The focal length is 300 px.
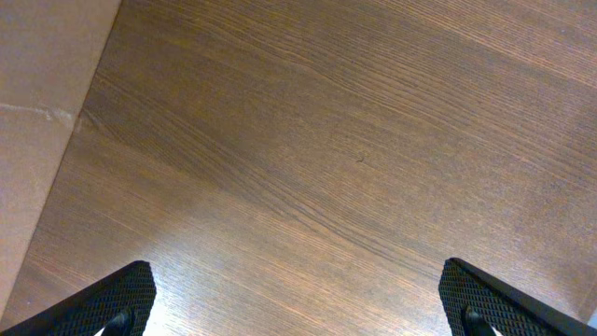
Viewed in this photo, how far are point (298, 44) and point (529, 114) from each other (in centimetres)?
27.5

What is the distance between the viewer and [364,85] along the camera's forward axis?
35.7 centimetres

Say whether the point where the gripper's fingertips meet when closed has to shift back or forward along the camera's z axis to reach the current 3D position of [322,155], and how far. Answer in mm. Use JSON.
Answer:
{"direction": "forward", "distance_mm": 268}

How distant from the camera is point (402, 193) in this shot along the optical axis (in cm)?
35.4

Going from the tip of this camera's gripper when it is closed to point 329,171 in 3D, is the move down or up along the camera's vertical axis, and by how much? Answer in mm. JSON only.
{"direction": "up", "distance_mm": 31}

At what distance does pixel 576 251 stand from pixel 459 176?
0.151m

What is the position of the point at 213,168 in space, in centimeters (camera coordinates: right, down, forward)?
(-10.8, -0.1, 37.8)

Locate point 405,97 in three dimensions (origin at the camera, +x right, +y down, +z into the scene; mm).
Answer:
(123, -83, 352)

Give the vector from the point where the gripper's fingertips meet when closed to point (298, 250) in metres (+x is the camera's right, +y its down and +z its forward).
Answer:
(-0.001, 0.065, 0.273)

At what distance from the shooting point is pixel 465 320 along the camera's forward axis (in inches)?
3.28

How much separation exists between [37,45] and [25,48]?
0.042 feet

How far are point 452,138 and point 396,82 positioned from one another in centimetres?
9.1

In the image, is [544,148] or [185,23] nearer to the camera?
[544,148]

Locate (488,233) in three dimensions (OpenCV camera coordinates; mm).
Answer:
(216, 74, 345)

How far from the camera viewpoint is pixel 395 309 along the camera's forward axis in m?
0.358

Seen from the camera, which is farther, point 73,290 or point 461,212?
point 73,290

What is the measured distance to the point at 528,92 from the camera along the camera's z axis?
337mm

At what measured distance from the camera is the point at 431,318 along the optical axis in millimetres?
354

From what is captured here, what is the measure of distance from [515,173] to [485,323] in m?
0.330

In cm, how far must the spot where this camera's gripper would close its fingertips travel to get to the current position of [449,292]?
4.7

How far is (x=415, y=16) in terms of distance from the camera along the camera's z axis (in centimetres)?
34.9

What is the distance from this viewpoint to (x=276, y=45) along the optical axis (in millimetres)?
367

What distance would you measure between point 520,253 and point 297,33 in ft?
1.197

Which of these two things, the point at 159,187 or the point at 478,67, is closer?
the point at 478,67

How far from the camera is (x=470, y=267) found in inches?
3.29
